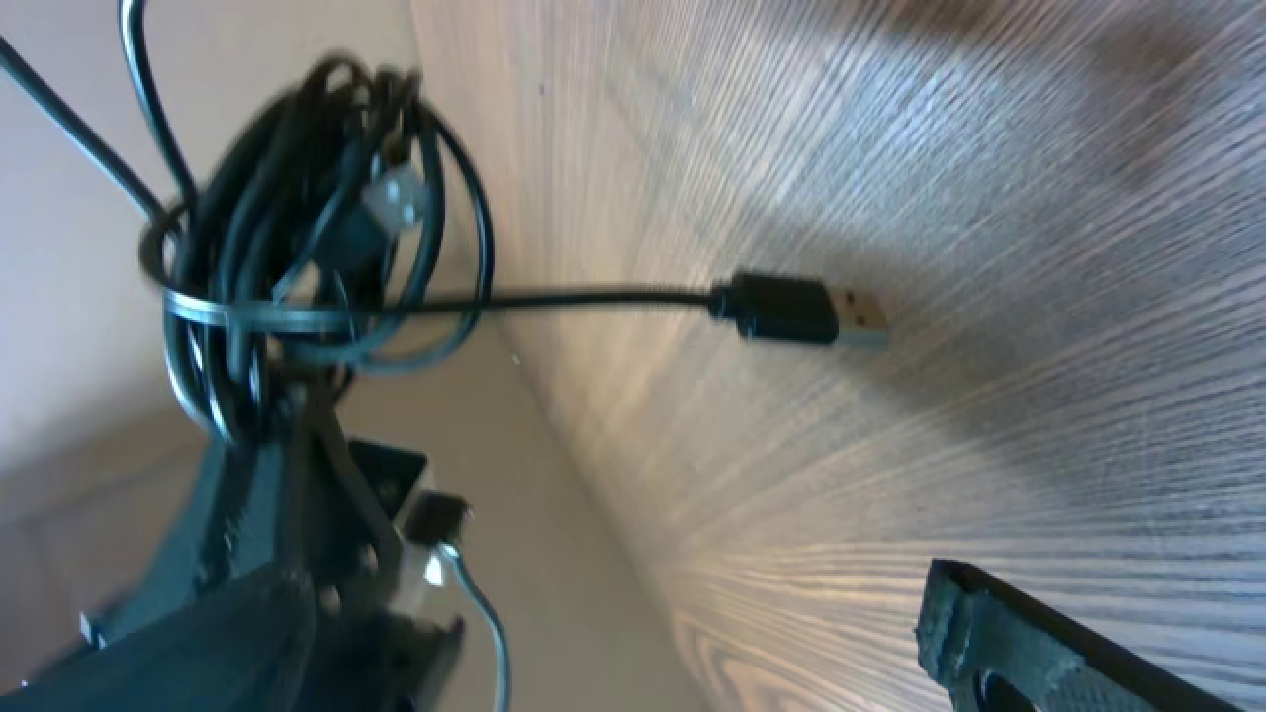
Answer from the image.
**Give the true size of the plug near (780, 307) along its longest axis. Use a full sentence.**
Physically, the plug near (780, 307) is about 5.1 centimetres in length.

